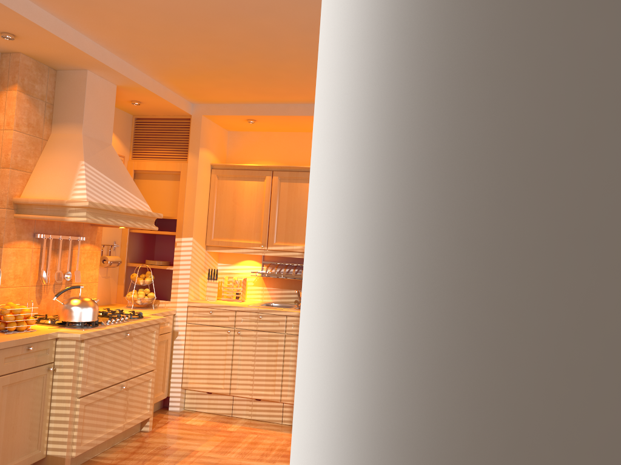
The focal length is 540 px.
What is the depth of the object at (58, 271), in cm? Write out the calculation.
Endpoints: (59, 238), (59, 283)
Real size ≈ 32.1 cm
Size in pixels = 283 - 238 = 45 px
Distance from the camera = focal length · real size / size in pixels = 540 · 32.1 / 45 = 385.2 cm
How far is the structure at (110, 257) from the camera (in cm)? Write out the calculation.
Endpoints: (115, 241), (115, 267)
Real size ≈ 21.8 cm
Size in pixels = 267 - 241 = 26 px
Distance from the camera = focal length · real size / size in pixels = 540 · 21.8 / 26 = 452.8 cm
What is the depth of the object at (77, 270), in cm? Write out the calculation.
Endpoints: (78, 240), (78, 282)
Real size ≈ 31.5 cm
Size in pixels = 282 - 240 = 42 px
Distance from the camera = focal length · real size / size in pixels = 540 · 31.5 / 42 = 405.0 cm
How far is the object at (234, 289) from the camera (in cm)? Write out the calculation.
Endpoints: (233, 276), (233, 301)
Real size ≈ 22.9 cm
Size in pixels = 301 - 276 = 25 px
Distance from the camera = focal length · real size / size in pixels = 540 · 22.9 / 25 = 494.6 cm
